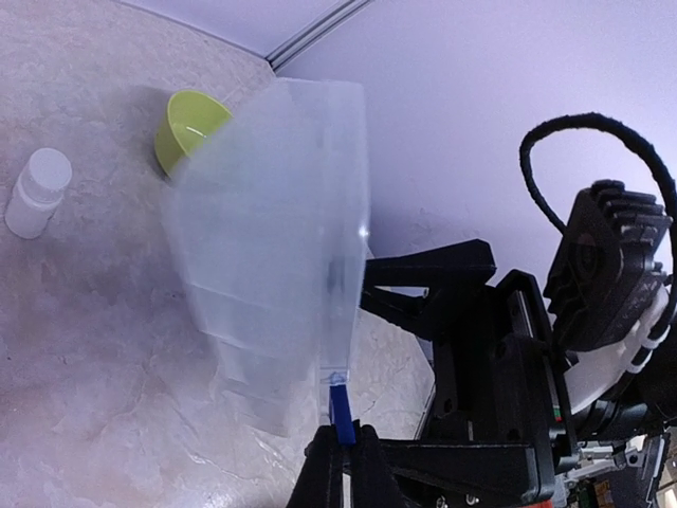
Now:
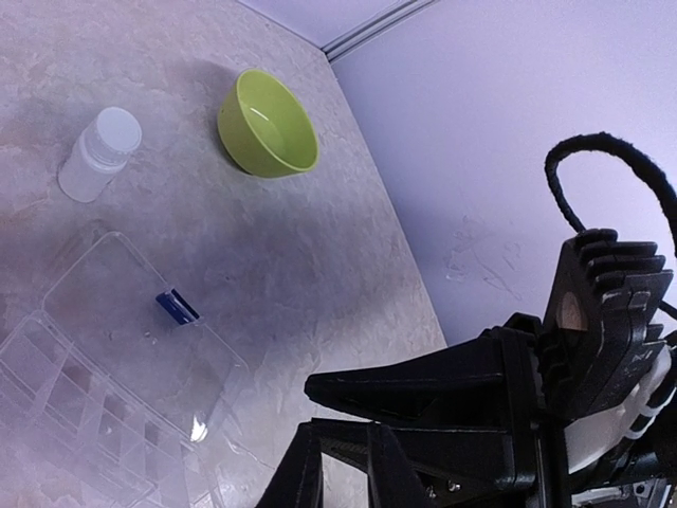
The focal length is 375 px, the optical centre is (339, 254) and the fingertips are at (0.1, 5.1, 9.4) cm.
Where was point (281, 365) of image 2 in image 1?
[235, 375]
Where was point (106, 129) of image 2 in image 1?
[38, 171]
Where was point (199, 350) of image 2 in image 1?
[151, 368]
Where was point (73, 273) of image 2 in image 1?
[25, 305]
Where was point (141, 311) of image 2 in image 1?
[91, 335]
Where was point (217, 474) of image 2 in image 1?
[179, 484]
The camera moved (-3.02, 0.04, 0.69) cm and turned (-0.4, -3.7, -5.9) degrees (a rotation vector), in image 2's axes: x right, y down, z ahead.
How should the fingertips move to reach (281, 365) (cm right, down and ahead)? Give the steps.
In image 1: (235, 375)
Lens distortion: too large to triangulate
Depth by eye ~ 29.1 cm
Right of the camera ~ -4.6 cm
Down from the camera ~ 8.9 cm
Offset = (right, down, depth) - fingertips = (-4.6, 8.9, 29.1) - (0.1, 5.1, 9.4) = (-4.7, 3.8, 19.7) cm
Between the fingers? no
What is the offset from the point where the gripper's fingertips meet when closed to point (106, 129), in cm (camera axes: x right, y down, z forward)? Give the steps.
In image 1: (38, 171)
Lens distortion: too large to triangulate
Depth by eye ~ 15.7 cm
Right of the camera ~ -11.8 cm
Down from the camera ~ -6.3 cm
Offset = (right, down, depth) - fingertips = (-11.8, -6.3, 15.7) - (0.1, 5.1, 9.4) = (-11.9, -11.4, 6.3) cm
Between the fingers? no
